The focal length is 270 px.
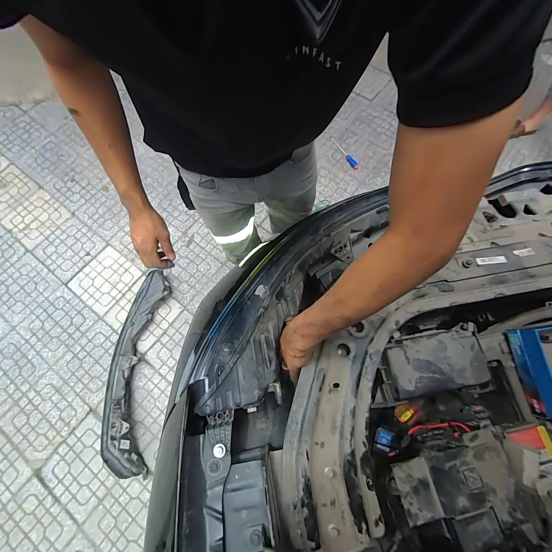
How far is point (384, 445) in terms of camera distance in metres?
0.561

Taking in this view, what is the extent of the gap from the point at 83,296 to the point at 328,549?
1449 mm

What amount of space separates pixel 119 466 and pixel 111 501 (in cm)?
16.9

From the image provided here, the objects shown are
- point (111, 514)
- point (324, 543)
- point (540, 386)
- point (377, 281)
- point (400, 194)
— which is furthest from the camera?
point (111, 514)

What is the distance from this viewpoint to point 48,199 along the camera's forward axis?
5.027 ft

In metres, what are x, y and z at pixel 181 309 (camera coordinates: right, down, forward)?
(-0.473, 0.167, 1.360)

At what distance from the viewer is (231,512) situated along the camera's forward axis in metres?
0.385

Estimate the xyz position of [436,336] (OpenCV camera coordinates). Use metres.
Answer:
(0.324, 0.123, 0.548)

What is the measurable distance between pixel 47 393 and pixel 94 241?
2.457 ft

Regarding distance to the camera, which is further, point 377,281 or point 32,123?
point 32,123

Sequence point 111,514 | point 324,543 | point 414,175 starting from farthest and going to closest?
point 111,514 > point 324,543 > point 414,175

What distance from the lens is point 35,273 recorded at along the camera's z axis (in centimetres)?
138.4

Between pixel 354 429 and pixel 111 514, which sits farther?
pixel 111 514

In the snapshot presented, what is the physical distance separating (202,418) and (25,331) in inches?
52.88

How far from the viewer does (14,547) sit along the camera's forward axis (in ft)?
3.371

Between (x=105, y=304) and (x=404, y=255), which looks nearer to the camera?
(x=404, y=255)

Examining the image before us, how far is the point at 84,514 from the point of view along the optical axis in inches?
41.41

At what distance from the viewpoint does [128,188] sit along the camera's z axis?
51.0 cm

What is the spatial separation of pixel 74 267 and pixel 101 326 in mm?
359

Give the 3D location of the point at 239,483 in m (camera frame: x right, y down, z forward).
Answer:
(-0.054, 0.309, 0.403)

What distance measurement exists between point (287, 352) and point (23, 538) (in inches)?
56.12

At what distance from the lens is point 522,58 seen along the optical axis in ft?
0.572

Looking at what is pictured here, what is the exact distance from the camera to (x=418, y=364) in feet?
1.732
